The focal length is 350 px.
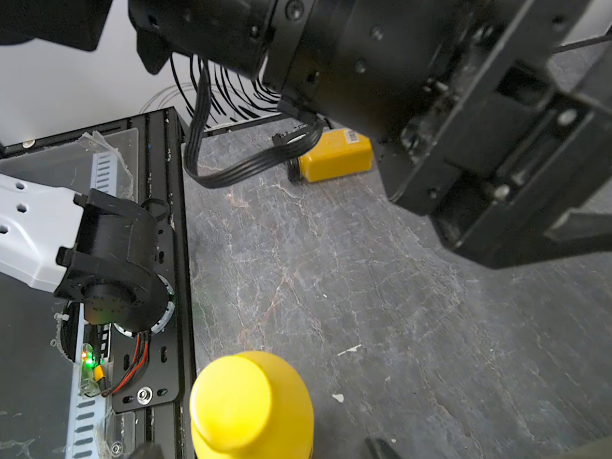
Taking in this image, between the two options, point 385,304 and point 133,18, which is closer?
point 133,18

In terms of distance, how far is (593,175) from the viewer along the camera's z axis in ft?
0.33

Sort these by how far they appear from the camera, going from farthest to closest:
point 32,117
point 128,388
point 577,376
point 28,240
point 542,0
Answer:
point 32,117 > point 577,376 > point 128,388 > point 28,240 > point 542,0

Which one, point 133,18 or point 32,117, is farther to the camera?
point 32,117

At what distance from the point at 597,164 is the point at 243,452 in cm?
12.3

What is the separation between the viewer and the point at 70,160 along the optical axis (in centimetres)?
49.0

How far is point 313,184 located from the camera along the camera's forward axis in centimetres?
45.9

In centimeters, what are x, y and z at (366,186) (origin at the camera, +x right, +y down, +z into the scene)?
(7.2, -4.9, 45.5)

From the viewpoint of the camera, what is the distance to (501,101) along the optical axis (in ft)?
0.34

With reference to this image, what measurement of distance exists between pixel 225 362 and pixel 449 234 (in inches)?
3.23

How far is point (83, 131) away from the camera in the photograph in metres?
0.52

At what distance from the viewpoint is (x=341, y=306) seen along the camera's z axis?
0.37 metres

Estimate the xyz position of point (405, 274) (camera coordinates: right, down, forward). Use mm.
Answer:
(104, 47, 392)

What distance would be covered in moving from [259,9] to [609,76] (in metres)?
0.09

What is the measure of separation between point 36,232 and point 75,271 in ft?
0.12

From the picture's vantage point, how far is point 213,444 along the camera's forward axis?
10.0 cm

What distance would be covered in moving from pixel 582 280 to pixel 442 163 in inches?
14.53

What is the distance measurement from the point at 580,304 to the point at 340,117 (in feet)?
1.19

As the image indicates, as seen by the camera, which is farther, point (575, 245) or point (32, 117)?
point (32, 117)

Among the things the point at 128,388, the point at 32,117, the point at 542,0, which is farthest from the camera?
the point at 32,117

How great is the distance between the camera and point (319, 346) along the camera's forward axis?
35.1cm

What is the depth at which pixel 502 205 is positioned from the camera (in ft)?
0.34

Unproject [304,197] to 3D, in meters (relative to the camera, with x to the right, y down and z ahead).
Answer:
(-0.005, -0.036, 0.449)
